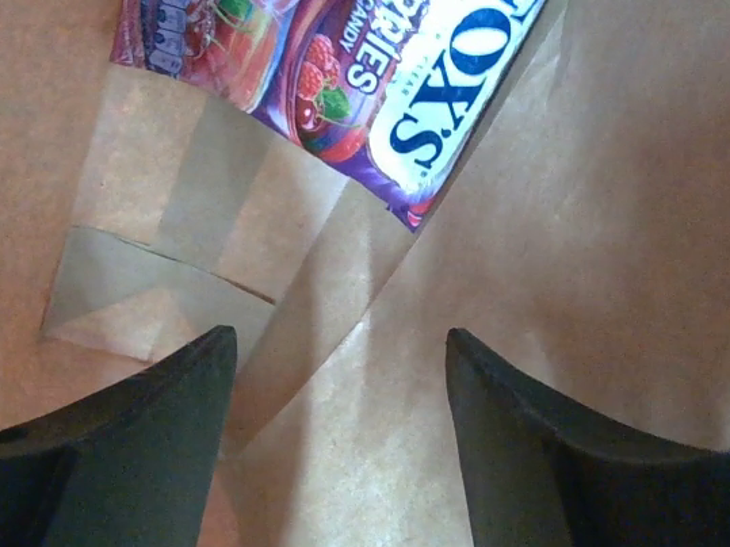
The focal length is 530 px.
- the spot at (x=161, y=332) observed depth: 28.2 cm
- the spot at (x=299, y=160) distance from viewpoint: 23.8 cm
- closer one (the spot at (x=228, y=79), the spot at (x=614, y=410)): The spot at (x=614, y=410)
